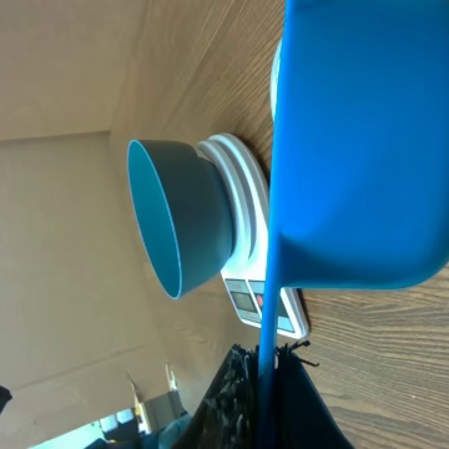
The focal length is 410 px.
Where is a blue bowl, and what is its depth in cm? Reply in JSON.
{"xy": [181, 203], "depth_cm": 34.5}
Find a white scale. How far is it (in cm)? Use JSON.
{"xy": [222, 149], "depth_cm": 39.5}
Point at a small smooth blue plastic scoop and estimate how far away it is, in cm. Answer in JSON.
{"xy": [383, 122], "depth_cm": 7.9}
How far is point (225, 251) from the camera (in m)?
0.389
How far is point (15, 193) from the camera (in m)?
0.984
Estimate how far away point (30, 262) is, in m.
1.009
